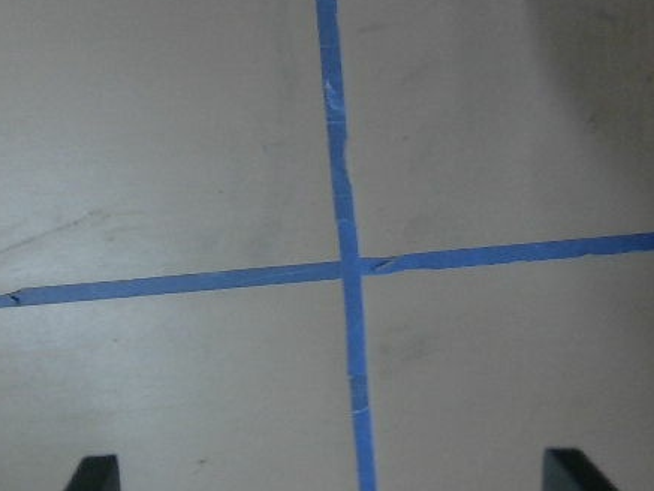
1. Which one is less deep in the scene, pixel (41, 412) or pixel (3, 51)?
Pixel (3, 51).
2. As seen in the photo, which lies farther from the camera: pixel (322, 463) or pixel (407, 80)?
Pixel (322, 463).
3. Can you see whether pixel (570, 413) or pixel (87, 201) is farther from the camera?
Pixel (570, 413).
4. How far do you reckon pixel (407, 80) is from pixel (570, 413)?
20.7 cm.
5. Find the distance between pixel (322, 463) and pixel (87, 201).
19.6 cm.
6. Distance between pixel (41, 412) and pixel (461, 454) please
23.8 cm.
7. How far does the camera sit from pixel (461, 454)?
40.4 cm.
